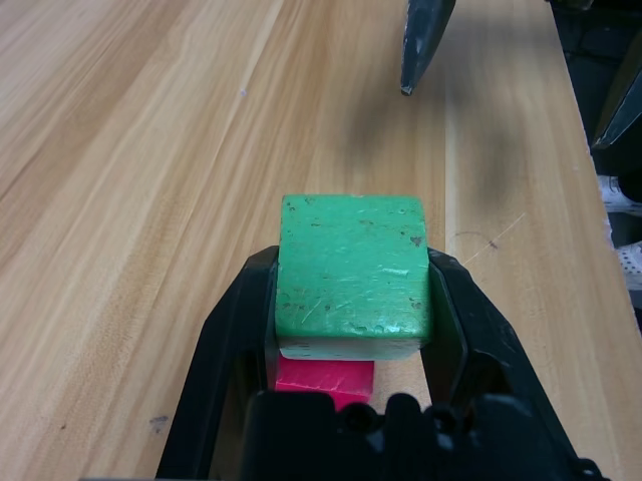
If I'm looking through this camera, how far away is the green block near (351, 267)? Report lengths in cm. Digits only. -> 10.2
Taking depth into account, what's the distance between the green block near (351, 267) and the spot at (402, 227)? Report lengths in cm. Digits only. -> 1.9
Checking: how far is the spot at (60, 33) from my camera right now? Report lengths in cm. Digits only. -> 31.0
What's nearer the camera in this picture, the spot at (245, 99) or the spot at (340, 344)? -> spot at (340, 344)
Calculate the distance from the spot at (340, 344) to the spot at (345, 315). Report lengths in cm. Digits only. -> 1.1
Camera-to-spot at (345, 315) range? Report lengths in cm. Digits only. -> 9.6
